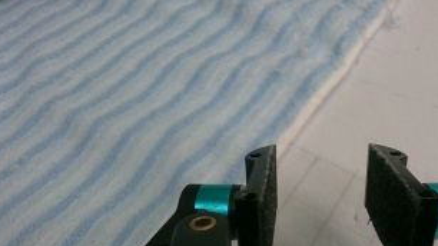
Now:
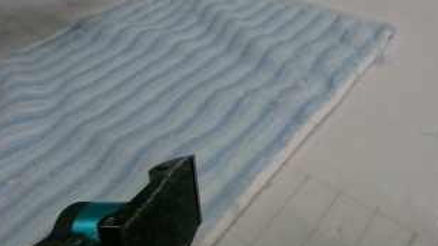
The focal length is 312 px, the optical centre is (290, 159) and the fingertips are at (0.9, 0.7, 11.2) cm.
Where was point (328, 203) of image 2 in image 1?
[342, 188]
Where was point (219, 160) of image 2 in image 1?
[218, 142]
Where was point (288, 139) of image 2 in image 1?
[294, 115]
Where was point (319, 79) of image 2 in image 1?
[324, 46]
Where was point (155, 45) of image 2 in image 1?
[130, 4]
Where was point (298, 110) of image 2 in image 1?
[303, 82]
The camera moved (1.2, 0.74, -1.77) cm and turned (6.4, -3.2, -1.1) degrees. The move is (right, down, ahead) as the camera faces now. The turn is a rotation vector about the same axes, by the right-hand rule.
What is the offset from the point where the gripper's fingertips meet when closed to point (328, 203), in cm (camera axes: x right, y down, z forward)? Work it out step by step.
Match in image 1: (342, 188)
Lens distortion: small
Corrected for the turn = (342, 188) rotated by (-6.4, 3.2, 1.1) degrees = (360, 225)
Parallax in x = 360 - 328 = 32 px
Pixels from centre = 360 - 290 = 70 px
Depth = (focal length × move right - pixels from centre × move ahead) / parallax = (312 × 1.2 - 70 × (-1.77)) / 32 = (374.4 - (-123.9)) / 32 = 498.3 / 32 = 15.6 cm
Right of the camera = (x - centre x) × depth / focal length = (328 - 290) × 15.6 / 312 = 1.9 cm
Down from the camera = (y - centre y) × depth / focal length = (203 - 159) × 15.6 / 312 = 2.2 cm
Offset = (right, down, depth) - fingertips = (1.9, 2.2, 15.6) - (0.9, 0.7, 11.2) = (1.0, 1.5, 4.4) cm
Is that point where the fingertips would close? no
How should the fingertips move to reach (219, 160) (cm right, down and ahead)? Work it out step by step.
Match in image 1: (218, 142)
Lens distortion: small
Corrected for the turn = (218, 142) rotated by (-6.4, 3.2, 1.1) degrees = (236, 176)
Parallax in x = 236 - 219 = 17 px
Pixels from centre = 236 - 290 = -54 px
Depth = (focal length × move right - pixels from centre × move ahead) / parallax = (312 × 1.2 - (-54) × (-1.77)) / 17 = (374.4 - 95.58) / 17 = 278.82 / 17 = 16.4 cm
Right of the camera = (x - centre x) × depth / focal length = (219 - 290) × 16.4 / 312 = -3.7 cm
Down from the camera = (y - centre y) × depth / focal length = (160 - 159) × 16.4 / 312 = 0.1 cm
Offset = (right, down, depth) - fingertips = (-3.7, 0.1, 16.4) - (0.9, 0.7, 11.2) = (-4.6, -0.6, 5.2) cm
Is that point where the fingertips would close? no
